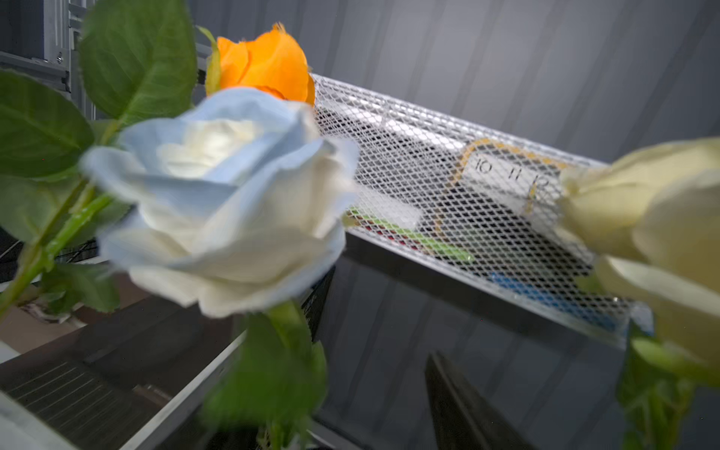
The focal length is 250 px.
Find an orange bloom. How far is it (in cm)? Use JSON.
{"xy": [266, 64], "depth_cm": 13.2}
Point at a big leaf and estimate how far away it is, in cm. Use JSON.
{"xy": [138, 58], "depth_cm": 10.2}
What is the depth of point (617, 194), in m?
0.108
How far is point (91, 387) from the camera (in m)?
0.137
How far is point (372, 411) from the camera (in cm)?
39.7
